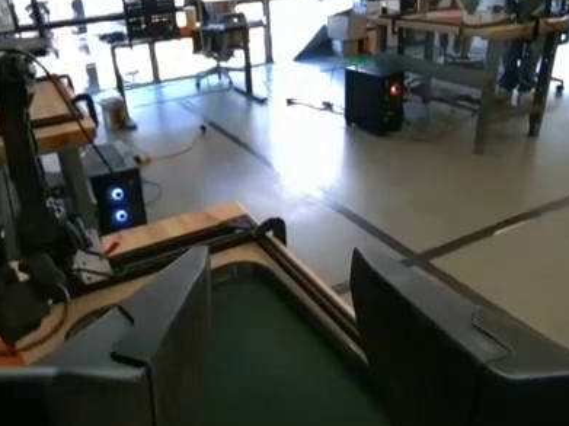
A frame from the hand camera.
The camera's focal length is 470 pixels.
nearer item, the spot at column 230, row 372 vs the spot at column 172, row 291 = spot at column 172, row 291
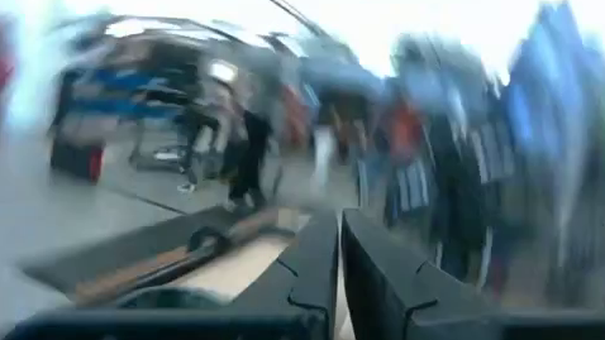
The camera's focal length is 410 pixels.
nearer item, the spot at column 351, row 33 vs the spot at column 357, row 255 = spot at column 357, row 255
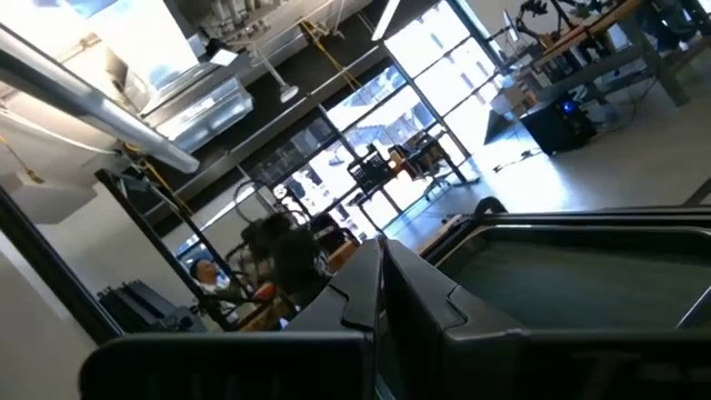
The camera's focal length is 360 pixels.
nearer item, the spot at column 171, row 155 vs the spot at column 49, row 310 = spot at column 49, row 310
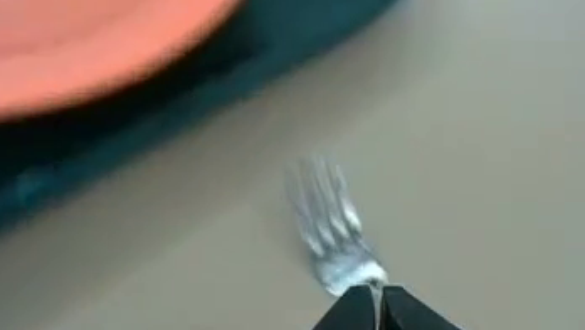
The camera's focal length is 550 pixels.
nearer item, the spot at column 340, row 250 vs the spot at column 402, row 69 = spot at column 340, row 250
